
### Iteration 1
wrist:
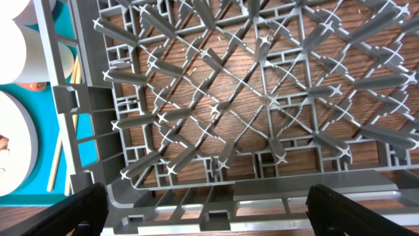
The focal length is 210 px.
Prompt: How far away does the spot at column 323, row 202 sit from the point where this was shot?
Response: 0.083 meters.


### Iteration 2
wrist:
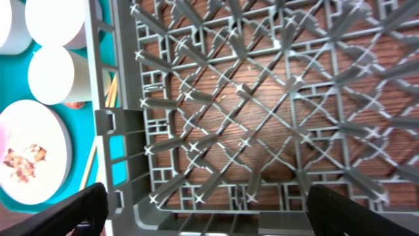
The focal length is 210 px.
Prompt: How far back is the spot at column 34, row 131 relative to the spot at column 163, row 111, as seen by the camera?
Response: 0.061 meters.

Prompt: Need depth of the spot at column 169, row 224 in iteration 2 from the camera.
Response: 0.296 meters.

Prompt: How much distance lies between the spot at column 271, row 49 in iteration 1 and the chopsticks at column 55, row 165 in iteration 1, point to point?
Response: 0.375 meters.

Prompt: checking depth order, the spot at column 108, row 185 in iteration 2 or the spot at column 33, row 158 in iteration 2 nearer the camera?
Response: The spot at column 108, row 185 in iteration 2.

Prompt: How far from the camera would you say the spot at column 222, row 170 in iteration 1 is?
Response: 0.293 meters.

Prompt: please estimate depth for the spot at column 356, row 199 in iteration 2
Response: 0.250 meters.

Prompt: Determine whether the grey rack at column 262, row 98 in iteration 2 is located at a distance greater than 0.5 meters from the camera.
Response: No.

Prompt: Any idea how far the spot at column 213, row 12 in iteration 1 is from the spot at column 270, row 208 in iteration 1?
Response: 0.243 meters.

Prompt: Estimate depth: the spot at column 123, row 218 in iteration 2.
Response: 0.258 meters.

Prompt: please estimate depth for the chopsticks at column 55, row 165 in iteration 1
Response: 0.343 meters.

